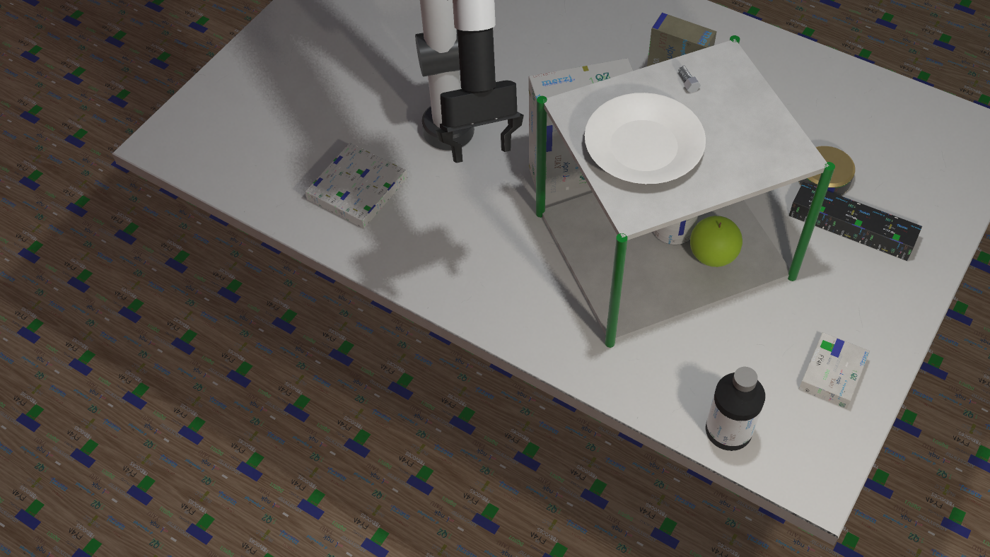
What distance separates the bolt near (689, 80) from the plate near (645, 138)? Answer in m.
0.11
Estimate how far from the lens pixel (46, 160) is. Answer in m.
2.81
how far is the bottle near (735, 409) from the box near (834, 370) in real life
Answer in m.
0.21
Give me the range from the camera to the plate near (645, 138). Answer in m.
1.53
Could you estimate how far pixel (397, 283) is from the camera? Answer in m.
1.73
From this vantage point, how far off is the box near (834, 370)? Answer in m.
1.59
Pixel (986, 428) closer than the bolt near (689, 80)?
No
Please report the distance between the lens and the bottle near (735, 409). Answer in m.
1.47
